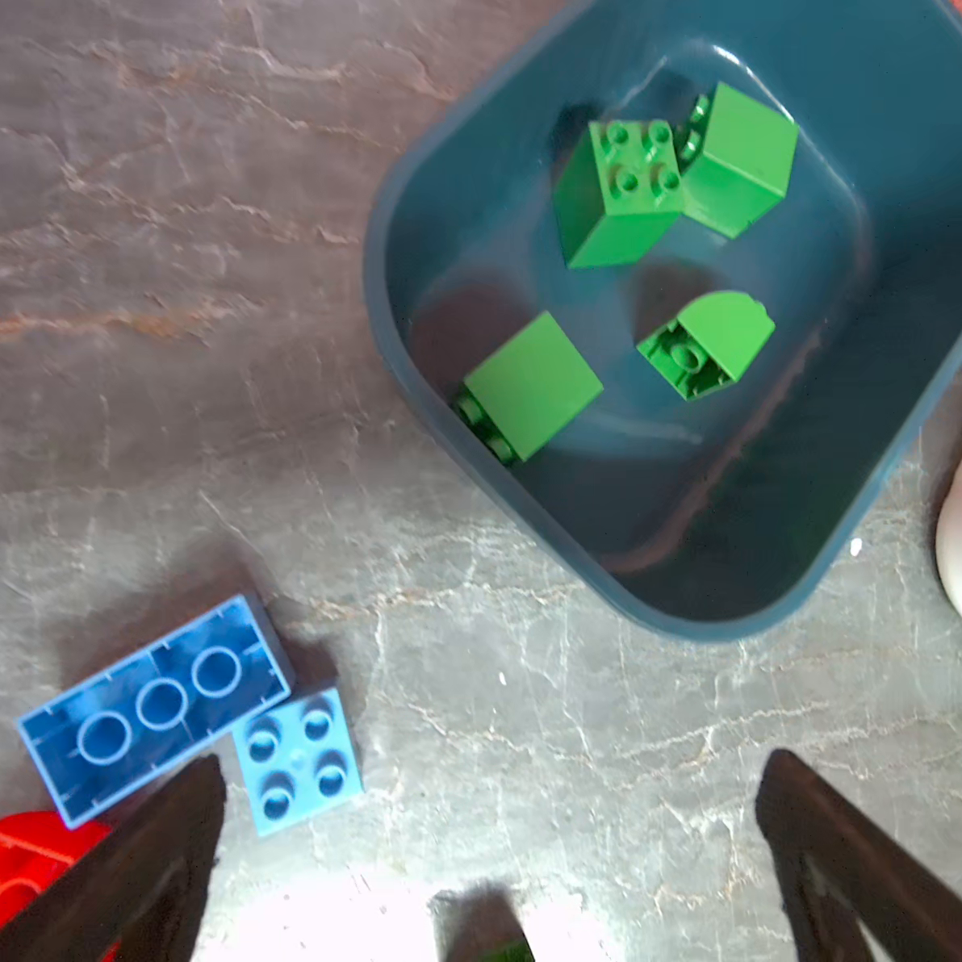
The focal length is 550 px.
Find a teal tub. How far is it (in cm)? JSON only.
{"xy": [955, 270], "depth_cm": 21.0}
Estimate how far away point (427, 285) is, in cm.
20.3
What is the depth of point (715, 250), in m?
0.240
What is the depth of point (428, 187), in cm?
15.8
